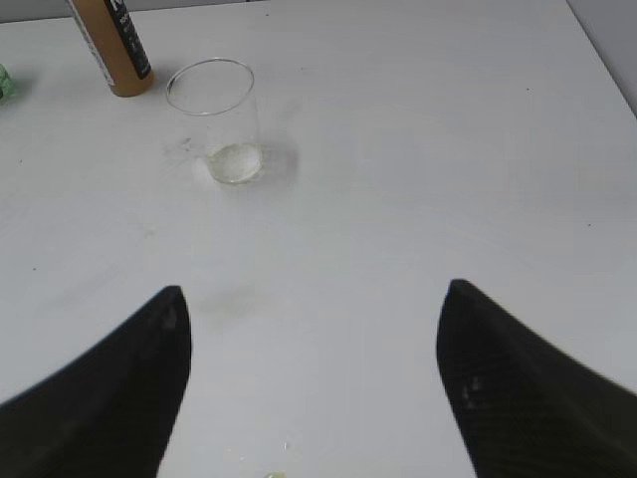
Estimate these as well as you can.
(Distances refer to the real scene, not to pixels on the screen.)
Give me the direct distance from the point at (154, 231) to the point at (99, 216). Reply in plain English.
Roughly 2.3 inches.
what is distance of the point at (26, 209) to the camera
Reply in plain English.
About 17.8 inches.
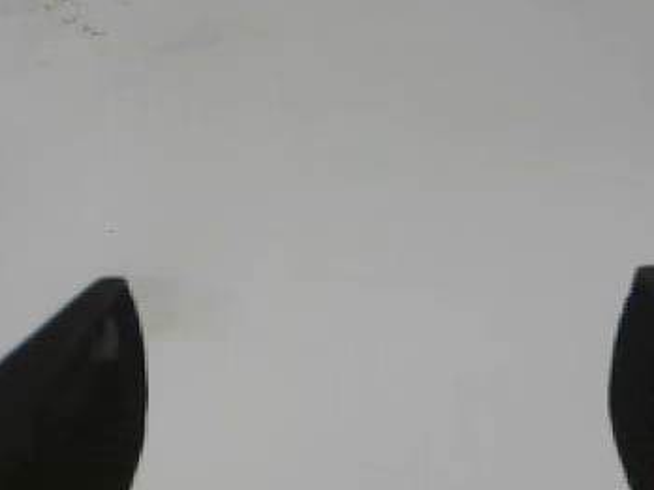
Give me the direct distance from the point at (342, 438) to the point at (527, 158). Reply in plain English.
Roughly 5.9 inches.
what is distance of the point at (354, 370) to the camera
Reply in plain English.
About 13.9 inches.
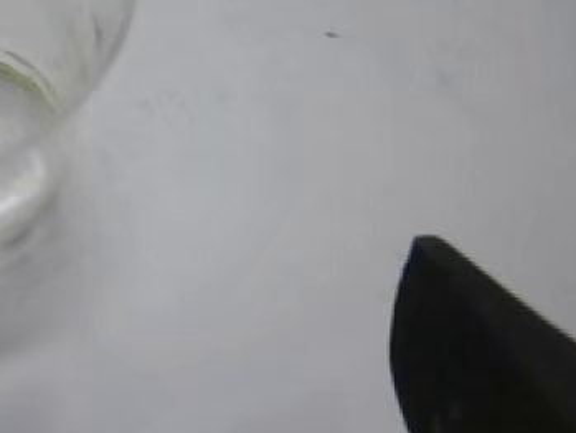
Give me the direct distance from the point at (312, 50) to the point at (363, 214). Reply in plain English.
Roughly 1.9 inches.
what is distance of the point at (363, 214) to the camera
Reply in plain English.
About 8.7 inches.
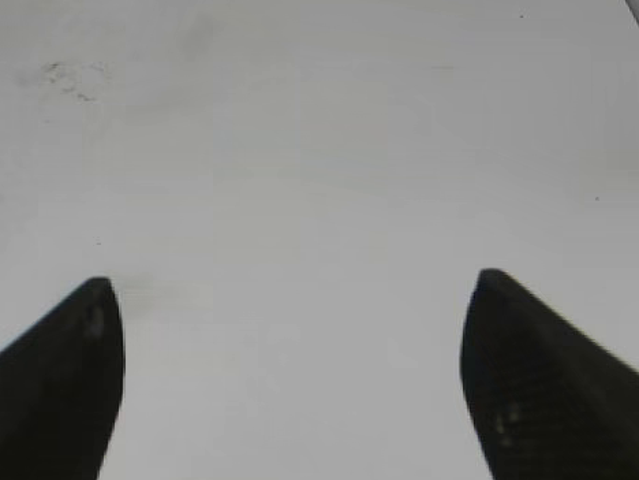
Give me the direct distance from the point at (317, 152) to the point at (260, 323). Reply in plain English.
Roughly 4.9 inches.
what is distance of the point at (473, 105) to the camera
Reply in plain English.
About 17.7 inches.
